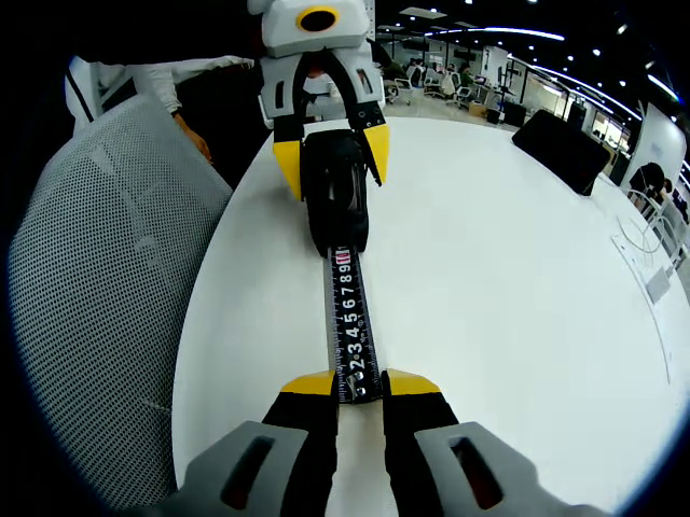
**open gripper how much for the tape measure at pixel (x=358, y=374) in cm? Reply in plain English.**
Edge to edge, the tape measure at pixel (x=358, y=374) spans 2.2 centimetres.

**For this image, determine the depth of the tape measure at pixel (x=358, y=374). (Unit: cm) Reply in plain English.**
Along the camera's viewing axis, the tape measure at pixel (x=358, y=374) is 11.6 centimetres out.

